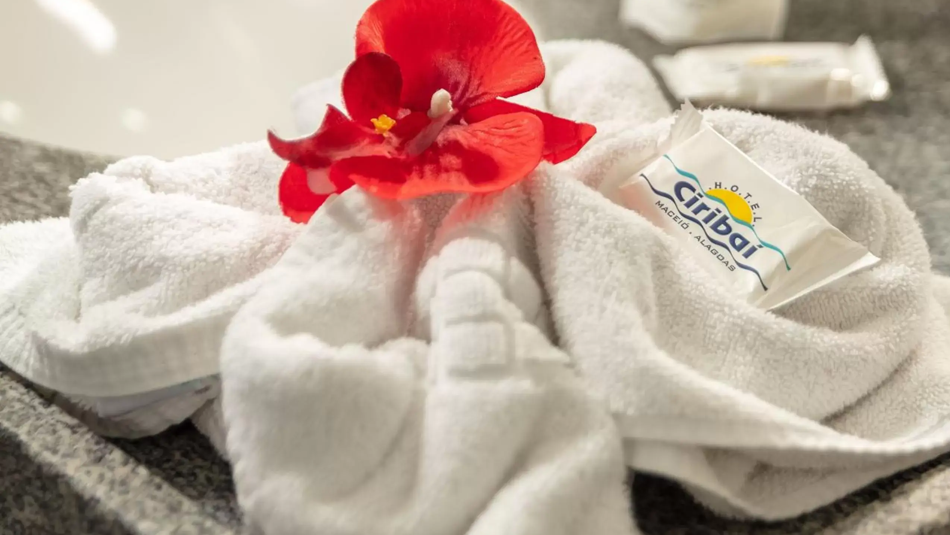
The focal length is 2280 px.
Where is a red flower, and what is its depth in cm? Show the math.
Pixel: (429, 104)
Edges: (280, 182), (537, 48)
Apparent size = √((537 − 280)² + (182 − 48)²) = 290 px
Physical size ≈ 9.9 cm
Distance from the camera = focal length × physical size ÷ apparent size = 2280 × 9.9 ÷ 290 = 77.8 cm
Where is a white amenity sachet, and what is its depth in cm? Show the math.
Pixel: (738, 218)
Edges: (653, 160), (836, 278)
Apparent size = √((836 − 653)² + (278 − 160)²) = 218 px
Physical size ≈ 7.5 cm
Distance from the camera = focal length × physical size ÷ apparent size = 2280 × 7.5 ÷ 218 = 78.4 cm
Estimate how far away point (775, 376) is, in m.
0.76
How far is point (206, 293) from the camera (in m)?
0.77
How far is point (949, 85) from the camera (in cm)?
103.4
